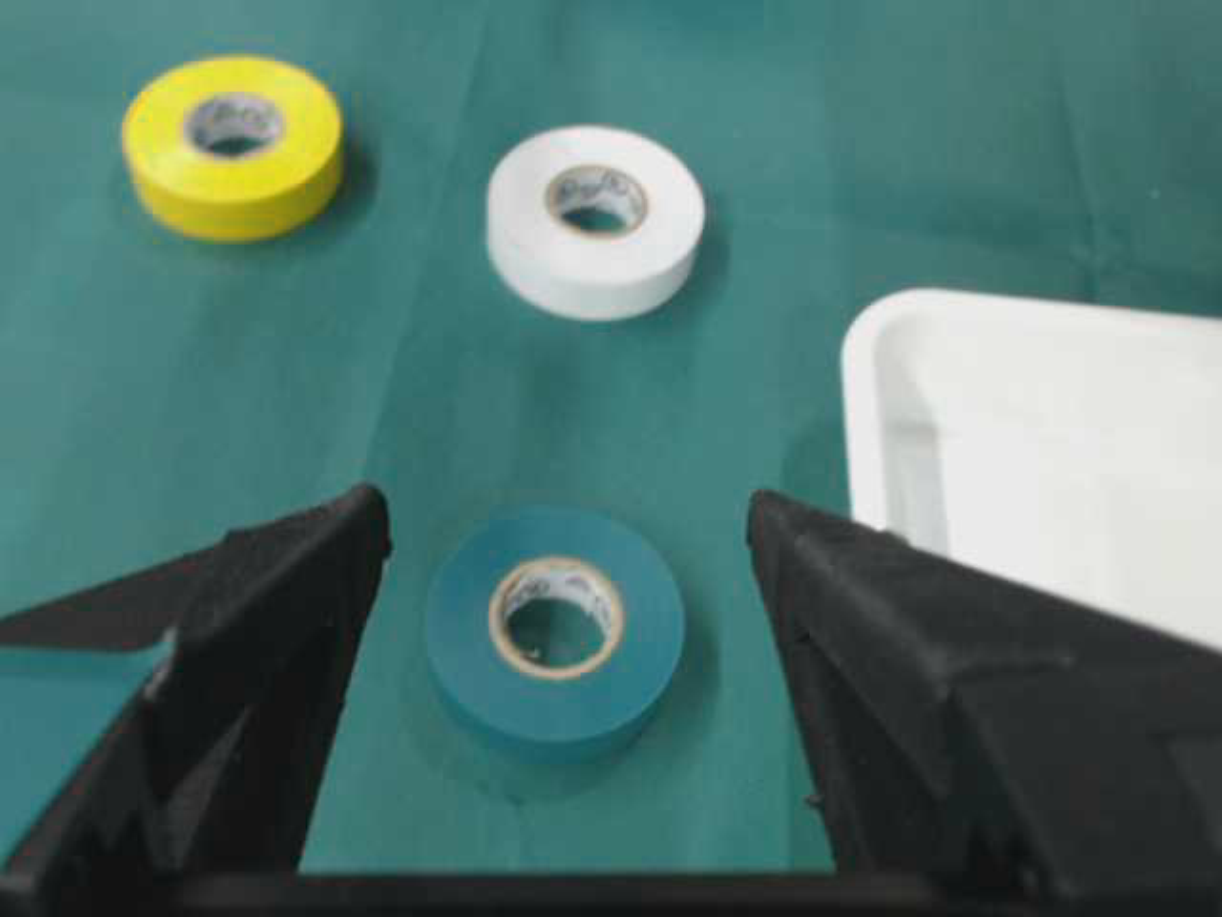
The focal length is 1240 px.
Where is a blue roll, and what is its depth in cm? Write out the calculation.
Position in the image: (569, 711)
Endpoints: (429, 591), (672, 672)
Size in the image = sqrt((672 - 429)^2 + (672 - 591)^2) = 256 px
Actual size ≈ 7.0 cm
Depth = focal length * actual size / size in the image = 1240 * 7.0 / 256 = 33.9 cm
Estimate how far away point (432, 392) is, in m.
0.403
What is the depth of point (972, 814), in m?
0.095
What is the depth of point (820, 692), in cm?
13.2
